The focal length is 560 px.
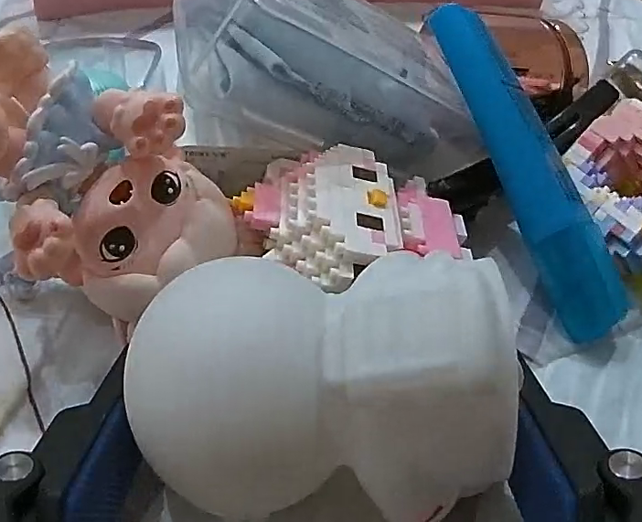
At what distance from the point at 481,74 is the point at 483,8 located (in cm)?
17.3

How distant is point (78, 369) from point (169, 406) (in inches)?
1.95

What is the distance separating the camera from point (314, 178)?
0.134m

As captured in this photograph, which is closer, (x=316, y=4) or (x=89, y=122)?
(x=89, y=122)

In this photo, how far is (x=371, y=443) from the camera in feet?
0.278

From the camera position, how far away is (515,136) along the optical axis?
143mm

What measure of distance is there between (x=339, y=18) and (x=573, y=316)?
103mm

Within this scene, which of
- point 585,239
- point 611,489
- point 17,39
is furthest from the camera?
point 585,239

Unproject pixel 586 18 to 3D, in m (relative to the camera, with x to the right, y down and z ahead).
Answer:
(0.170, -0.149, 0.305)

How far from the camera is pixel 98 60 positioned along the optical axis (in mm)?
212

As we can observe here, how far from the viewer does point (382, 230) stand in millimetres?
128

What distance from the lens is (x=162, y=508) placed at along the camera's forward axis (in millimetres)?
104

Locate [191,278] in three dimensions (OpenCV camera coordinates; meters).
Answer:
(-0.023, 0.003, 0.097)

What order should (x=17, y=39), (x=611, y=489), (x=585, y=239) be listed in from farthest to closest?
(x=585, y=239)
(x=17, y=39)
(x=611, y=489)

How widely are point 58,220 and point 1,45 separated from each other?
0.134ft

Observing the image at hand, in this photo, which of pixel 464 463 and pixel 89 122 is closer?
pixel 464 463

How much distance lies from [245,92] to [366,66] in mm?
32

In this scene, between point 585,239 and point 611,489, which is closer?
point 611,489

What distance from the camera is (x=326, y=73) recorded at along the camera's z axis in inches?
5.48

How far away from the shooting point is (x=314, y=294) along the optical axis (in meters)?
0.097

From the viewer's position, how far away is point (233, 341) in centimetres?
8.7

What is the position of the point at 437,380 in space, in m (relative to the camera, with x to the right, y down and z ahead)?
(0.017, 0.018, 0.082)

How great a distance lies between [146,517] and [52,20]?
0.232 metres
